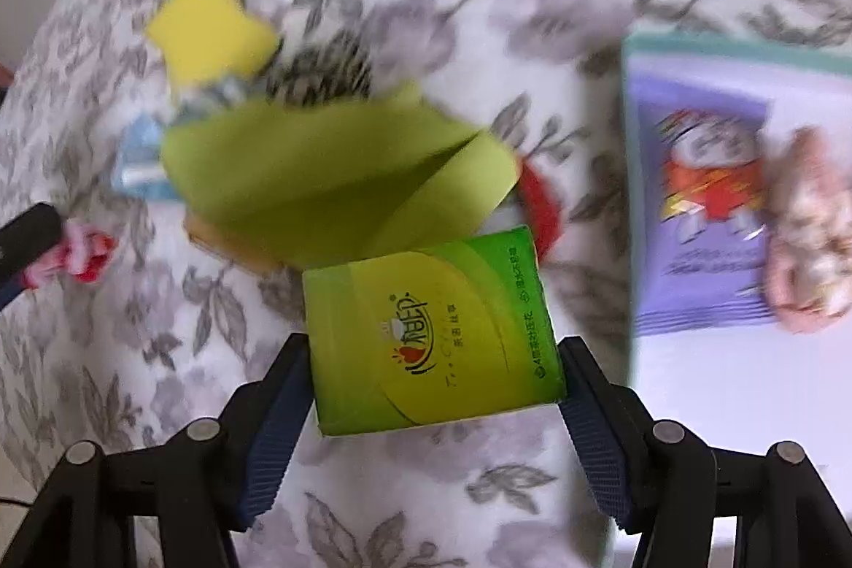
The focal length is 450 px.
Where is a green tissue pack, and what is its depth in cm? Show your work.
Pixel: (430, 337)
Edges: (312, 361), (548, 312)
Size in pixels = sqrt((548 - 312)**2 + (361 - 312)**2) = 241 px
Real size ~ 6.0 cm
Distance = focal length * real size / size in pixels = 450 * 6.0 / 241 = 11.2 cm
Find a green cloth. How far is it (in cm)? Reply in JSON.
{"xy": [335, 177], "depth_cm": 16.9}
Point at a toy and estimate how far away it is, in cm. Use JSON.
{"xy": [84, 255], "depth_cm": 14.3}
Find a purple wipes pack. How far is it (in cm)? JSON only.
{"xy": [700, 213], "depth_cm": 14.3}
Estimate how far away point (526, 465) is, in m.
0.160
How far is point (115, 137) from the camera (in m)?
0.292
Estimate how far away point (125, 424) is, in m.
0.220
